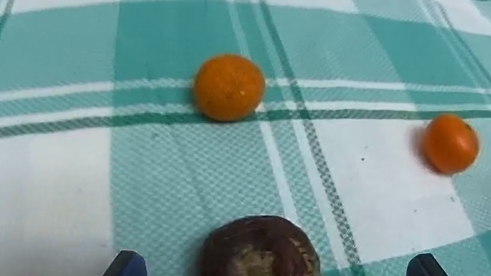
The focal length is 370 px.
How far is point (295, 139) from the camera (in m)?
0.176
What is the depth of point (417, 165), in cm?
18.7
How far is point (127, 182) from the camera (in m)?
0.143
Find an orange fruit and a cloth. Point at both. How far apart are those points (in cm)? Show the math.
Orange fruit: pixel (230, 84), depth: about 15.7 cm
Cloth: pixel (56, 144), depth: about 14.4 cm
Gap in the image plane: about 8.1 cm
Depth gap = 15.7 - 14.4 = 1.3 cm
Distance = sqrt(gap in the image plane^2 + depth gap^2) = sqrt(8.1^2 + 1.3^2) = 8.2 cm
